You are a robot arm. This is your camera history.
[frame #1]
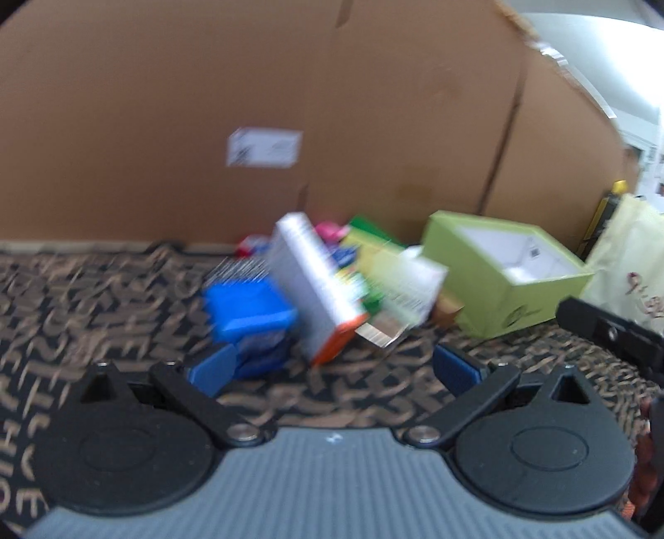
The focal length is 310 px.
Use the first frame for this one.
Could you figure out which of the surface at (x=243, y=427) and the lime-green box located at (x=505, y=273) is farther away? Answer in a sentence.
My answer is the lime-green box located at (x=505, y=273).
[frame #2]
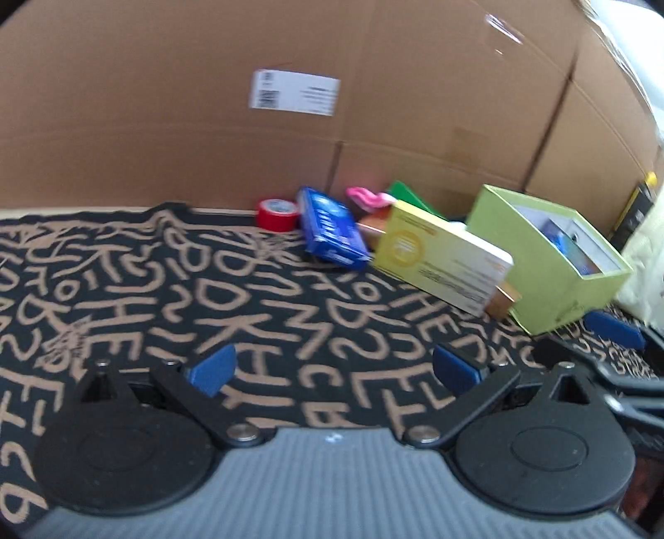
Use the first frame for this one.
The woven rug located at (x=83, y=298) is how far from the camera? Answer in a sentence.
That's 235 millimetres.
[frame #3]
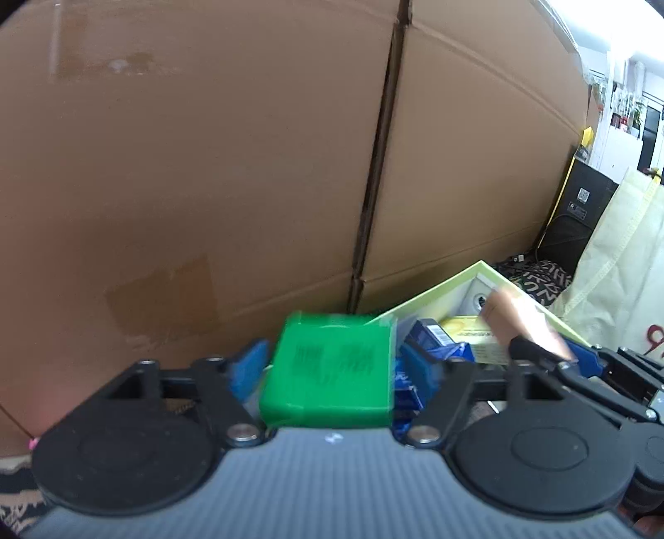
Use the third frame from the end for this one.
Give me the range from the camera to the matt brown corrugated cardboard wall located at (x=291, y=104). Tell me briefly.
323 millimetres.
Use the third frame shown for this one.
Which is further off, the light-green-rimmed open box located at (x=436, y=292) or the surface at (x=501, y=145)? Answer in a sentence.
The surface at (x=501, y=145) sits farther back.
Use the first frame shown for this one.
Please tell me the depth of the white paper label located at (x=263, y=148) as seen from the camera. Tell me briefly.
343 millimetres from the camera.
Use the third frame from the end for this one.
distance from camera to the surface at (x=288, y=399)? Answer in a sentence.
I'd estimate 218 millimetres.
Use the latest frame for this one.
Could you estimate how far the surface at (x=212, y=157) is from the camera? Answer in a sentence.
Its depth is about 150 millimetres.
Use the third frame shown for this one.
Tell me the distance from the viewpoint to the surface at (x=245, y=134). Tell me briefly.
About 154 millimetres from the camera.
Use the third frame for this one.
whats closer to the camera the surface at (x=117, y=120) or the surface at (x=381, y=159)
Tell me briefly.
The surface at (x=117, y=120), it seems.
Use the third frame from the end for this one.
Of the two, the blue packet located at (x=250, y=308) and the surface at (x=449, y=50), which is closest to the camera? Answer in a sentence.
It looks like the blue packet located at (x=250, y=308) is nearer.
